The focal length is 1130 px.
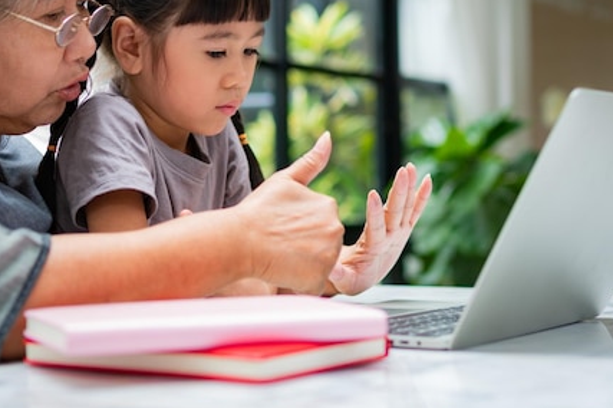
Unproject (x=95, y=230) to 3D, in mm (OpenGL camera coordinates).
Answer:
(-238, -30, -1271)

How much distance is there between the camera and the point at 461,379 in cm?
80

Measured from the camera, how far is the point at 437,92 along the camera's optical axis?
6.12 m

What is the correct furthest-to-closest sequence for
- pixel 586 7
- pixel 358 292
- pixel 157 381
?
pixel 586 7 → pixel 358 292 → pixel 157 381

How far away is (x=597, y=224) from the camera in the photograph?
1.06 m

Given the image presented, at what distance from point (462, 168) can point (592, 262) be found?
385 cm

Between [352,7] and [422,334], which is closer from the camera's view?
[422,334]

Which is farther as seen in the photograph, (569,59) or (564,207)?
(569,59)

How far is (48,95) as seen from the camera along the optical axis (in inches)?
49.4

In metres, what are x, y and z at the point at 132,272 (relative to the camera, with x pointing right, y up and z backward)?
(-0.14, -0.06, -0.93)

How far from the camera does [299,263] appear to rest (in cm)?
103

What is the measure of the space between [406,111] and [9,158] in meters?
4.70

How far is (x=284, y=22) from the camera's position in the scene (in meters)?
4.67

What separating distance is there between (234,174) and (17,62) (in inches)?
19.6

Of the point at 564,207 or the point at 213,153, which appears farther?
the point at 213,153

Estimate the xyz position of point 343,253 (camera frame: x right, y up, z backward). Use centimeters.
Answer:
(5, -6, -144)

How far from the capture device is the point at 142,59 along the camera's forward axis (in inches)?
59.7

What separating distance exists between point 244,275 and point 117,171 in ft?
1.06

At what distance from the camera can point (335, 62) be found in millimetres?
5280

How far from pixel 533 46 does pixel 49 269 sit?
8636 mm

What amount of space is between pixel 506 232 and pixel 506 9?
549 cm

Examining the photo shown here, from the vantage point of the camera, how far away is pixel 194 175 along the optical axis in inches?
59.2

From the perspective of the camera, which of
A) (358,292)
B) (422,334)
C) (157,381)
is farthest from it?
(358,292)
